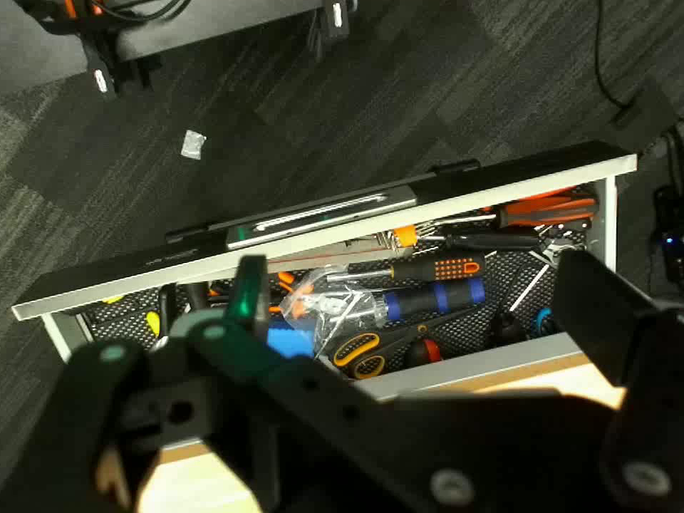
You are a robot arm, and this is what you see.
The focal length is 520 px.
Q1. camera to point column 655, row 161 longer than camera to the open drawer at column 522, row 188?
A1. Yes.

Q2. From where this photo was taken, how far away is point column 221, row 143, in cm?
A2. Approx. 128 centimetres.

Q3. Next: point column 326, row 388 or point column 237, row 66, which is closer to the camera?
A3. Point column 326, row 388.

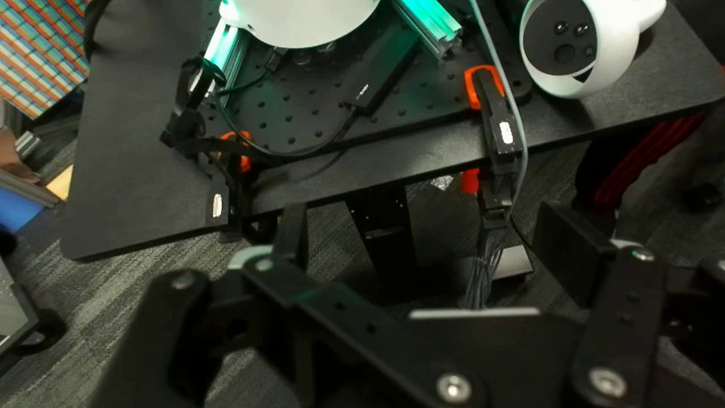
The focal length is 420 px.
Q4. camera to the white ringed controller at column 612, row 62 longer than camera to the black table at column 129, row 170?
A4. No.

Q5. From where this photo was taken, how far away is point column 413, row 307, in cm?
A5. Approx. 103 centimetres.

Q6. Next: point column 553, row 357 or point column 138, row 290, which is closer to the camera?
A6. Point column 553, row 357.

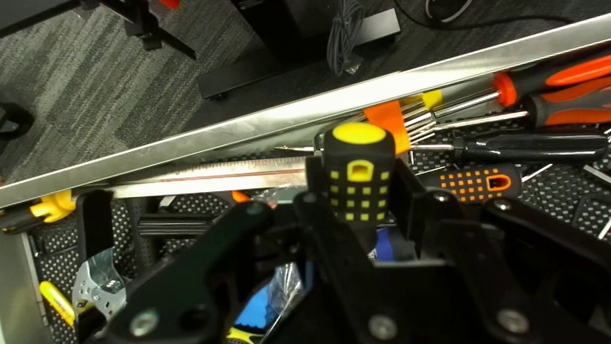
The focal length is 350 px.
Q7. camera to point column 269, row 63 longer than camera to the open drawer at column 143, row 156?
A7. Yes.

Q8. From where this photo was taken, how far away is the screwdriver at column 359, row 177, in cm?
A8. Approx. 15 centimetres.

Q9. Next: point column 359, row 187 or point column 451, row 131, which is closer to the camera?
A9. Point column 359, row 187.

